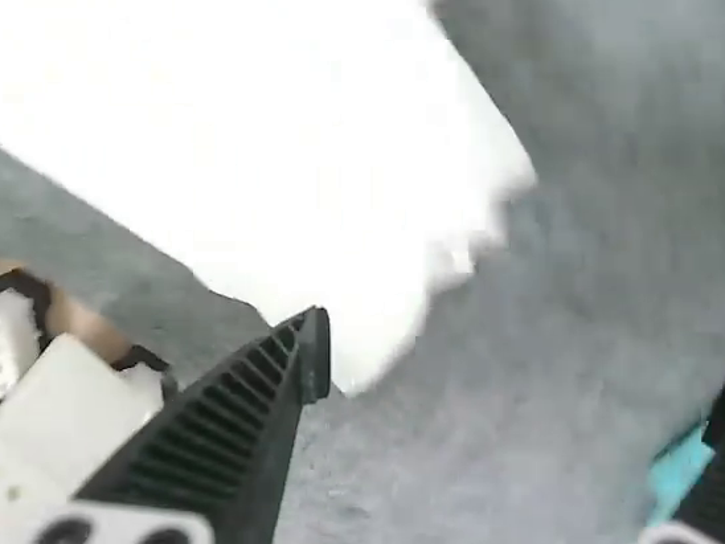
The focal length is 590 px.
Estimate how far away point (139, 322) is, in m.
0.229
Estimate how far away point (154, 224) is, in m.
0.209
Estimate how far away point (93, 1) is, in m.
0.177
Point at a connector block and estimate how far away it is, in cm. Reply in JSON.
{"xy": [17, 401], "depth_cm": 19.6}
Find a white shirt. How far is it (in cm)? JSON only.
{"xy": [229, 85], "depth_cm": 18.6}
